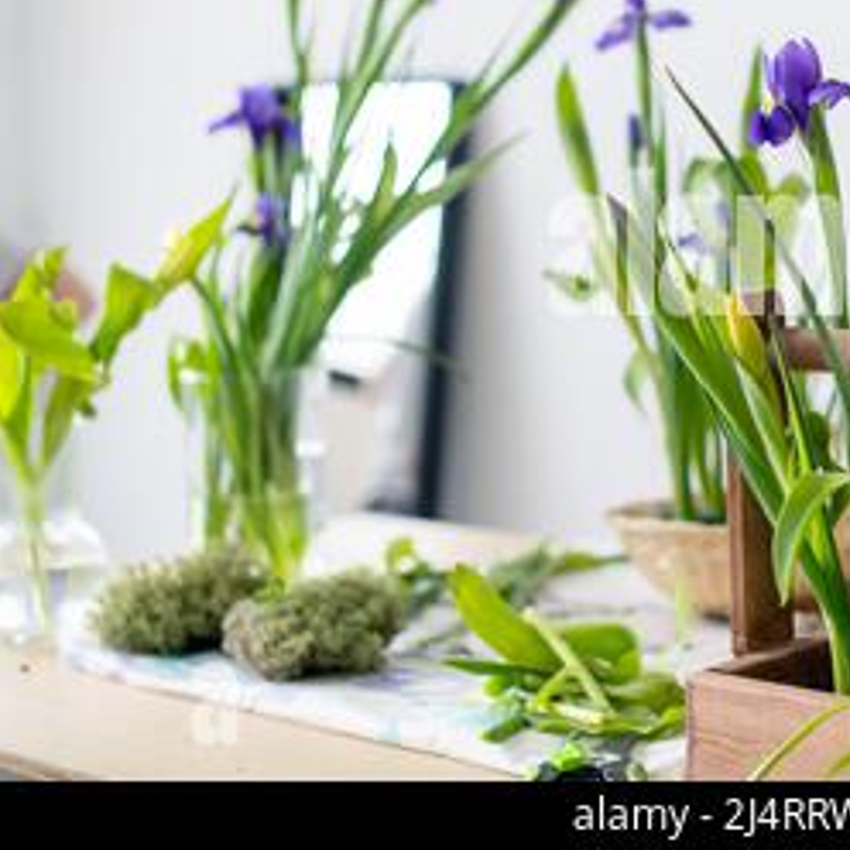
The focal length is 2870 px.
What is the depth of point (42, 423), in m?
2.060
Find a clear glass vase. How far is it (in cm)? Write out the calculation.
Pixel: (255, 464)
Edges: (255, 378), (282, 580)
Span in the image = sqrt((282 - 255)^2 + (580 - 378)^2) = 204 px
Physical span: about 15.2 cm
Distance = focal length * physical span / span in the image = 2870 * 15.2 / 204 = 213.8 cm
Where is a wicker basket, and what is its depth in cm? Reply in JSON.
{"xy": [711, 556], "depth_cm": 208.5}
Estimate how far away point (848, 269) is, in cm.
166.6
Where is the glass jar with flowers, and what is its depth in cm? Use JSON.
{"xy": [323, 231], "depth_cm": 213.2}
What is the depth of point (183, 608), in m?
2.017
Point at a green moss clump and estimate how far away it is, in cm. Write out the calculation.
Pixel: (317, 628)
Edges: (224, 646), (406, 608)
Span in the image = sqrt((406 - 224)^2 + (646 - 608)^2) = 186 px
Physical span: about 12.6 cm
Distance = focal length * physical span / span in the image = 2870 * 12.6 / 186 = 194.4 cm
